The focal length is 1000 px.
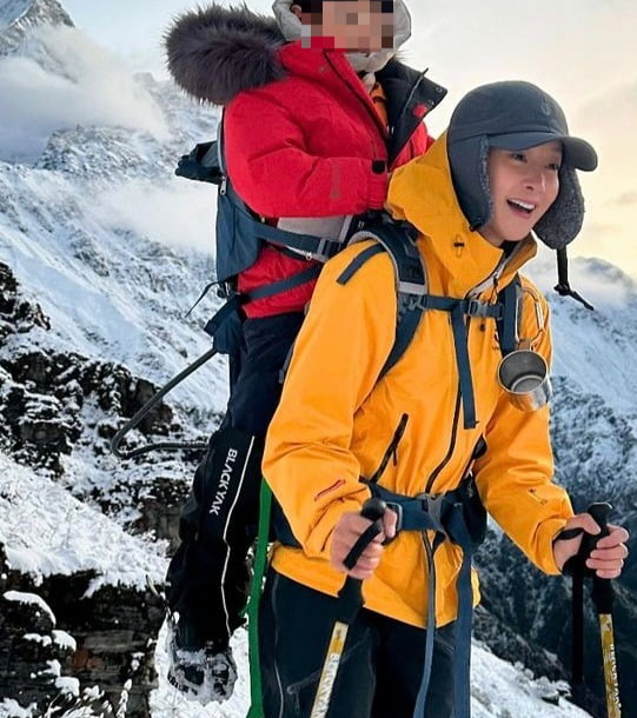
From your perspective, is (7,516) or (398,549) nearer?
(398,549)

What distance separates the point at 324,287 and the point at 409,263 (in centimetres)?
26

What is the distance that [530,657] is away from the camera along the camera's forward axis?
248 feet

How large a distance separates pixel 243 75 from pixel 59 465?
701 inches

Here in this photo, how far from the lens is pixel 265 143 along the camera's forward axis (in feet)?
10.7

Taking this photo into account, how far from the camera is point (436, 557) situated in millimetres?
2923

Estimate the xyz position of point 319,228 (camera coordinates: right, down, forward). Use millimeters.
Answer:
(5, -400, 3170)

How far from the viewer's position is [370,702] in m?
2.83

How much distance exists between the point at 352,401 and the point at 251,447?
0.51 m

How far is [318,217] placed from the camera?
124 inches

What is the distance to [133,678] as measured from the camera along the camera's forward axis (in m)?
9.79

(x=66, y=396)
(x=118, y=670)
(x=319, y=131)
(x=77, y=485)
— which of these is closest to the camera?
(x=319, y=131)

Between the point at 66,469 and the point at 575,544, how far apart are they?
1840cm

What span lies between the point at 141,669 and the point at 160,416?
1530 cm

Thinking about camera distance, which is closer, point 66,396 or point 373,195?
point 373,195

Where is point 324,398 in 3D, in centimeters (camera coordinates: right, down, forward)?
(2, 11, 271)

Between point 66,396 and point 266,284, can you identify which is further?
point 66,396

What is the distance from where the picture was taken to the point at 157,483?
20309mm

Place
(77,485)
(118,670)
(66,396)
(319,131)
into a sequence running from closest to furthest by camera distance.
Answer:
1. (319,131)
2. (118,670)
3. (77,485)
4. (66,396)

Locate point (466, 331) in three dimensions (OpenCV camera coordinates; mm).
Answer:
(440, -79, 2972)

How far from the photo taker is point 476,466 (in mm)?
3262

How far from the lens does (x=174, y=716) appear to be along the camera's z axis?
12.8 meters

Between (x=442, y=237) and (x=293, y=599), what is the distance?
113 cm
